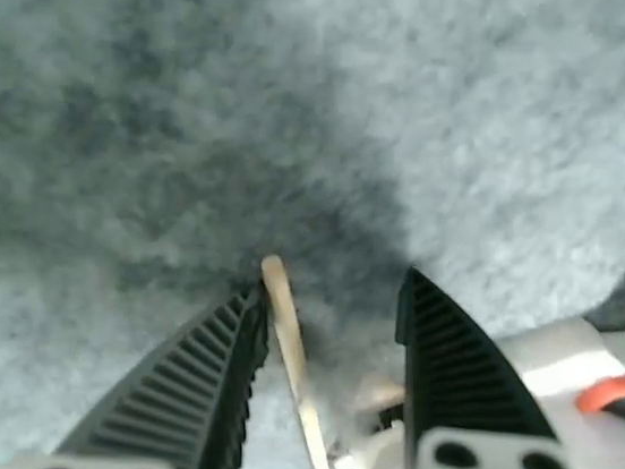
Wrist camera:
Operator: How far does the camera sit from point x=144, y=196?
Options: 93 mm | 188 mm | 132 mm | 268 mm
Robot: 93 mm
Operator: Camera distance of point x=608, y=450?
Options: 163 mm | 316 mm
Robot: 163 mm
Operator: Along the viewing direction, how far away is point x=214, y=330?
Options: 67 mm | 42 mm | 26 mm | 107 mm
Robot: 107 mm
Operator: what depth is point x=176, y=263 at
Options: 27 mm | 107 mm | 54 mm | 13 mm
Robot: 107 mm
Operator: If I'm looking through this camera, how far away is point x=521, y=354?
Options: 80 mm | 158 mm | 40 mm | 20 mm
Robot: 158 mm
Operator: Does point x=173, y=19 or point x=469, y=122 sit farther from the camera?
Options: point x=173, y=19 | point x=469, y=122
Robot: point x=469, y=122
